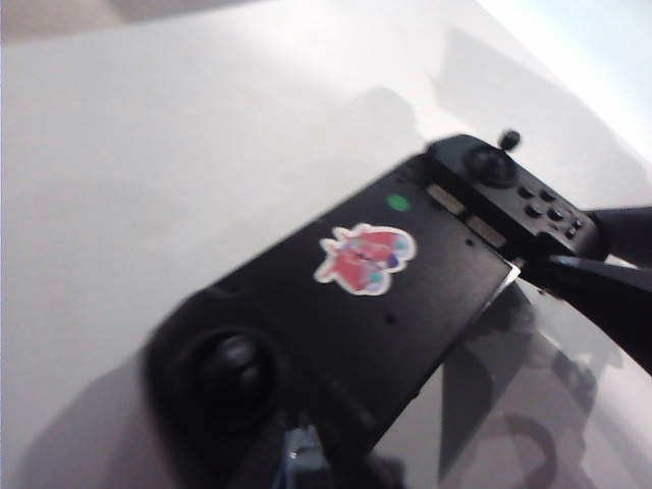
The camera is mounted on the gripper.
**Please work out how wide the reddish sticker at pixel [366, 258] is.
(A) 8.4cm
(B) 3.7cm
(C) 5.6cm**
B

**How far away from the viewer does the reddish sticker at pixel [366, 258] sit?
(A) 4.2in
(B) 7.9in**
B

